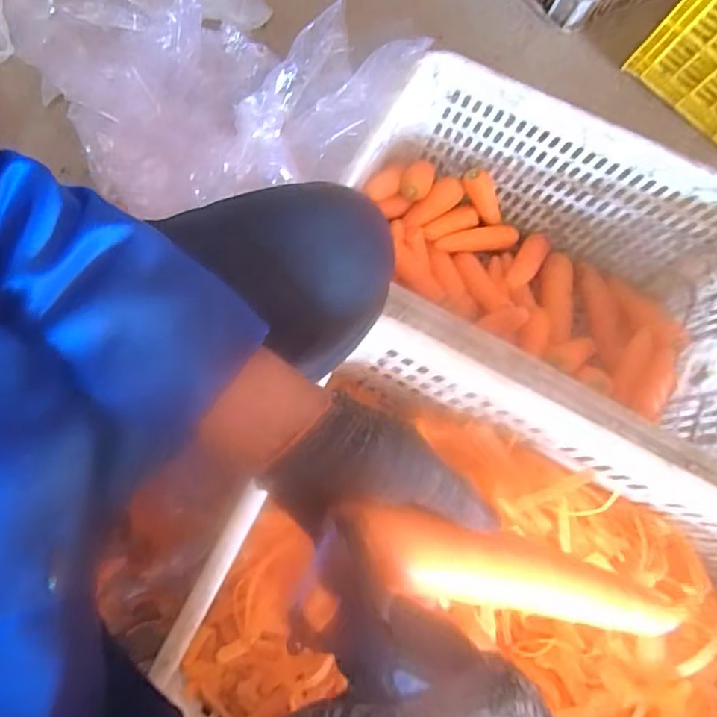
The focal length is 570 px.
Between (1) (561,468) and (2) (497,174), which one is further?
(2) (497,174)

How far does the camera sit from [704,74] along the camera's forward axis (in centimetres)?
103.6

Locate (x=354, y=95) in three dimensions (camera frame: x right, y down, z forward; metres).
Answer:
(-0.008, -0.366, 0.737)

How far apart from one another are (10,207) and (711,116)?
1194 mm

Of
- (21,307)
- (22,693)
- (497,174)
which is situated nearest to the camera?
(22,693)

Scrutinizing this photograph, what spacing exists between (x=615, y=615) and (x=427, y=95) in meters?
0.65

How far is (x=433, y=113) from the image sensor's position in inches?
32.02

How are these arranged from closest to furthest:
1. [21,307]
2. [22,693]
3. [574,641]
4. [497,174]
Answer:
[22,693], [21,307], [574,641], [497,174]

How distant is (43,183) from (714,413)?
2.543 ft

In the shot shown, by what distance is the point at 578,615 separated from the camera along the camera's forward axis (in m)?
0.39

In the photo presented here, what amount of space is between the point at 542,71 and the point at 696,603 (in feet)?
3.16

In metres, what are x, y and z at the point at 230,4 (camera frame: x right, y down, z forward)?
(-0.251, -0.704, 0.987)

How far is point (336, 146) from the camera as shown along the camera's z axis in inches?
28.06

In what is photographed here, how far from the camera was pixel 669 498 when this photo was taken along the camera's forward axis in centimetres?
64.6

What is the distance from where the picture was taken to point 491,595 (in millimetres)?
357

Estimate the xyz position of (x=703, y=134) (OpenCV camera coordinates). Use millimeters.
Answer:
(620, -429, 1118)

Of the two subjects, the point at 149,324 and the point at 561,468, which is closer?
the point at 149,324

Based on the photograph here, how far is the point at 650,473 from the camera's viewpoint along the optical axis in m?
0.63

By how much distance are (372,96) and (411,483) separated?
588mm

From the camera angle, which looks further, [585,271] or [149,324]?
[585,271]

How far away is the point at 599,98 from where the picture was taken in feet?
3.85

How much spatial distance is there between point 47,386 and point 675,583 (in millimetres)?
670

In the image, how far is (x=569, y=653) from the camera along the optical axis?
0.66 m
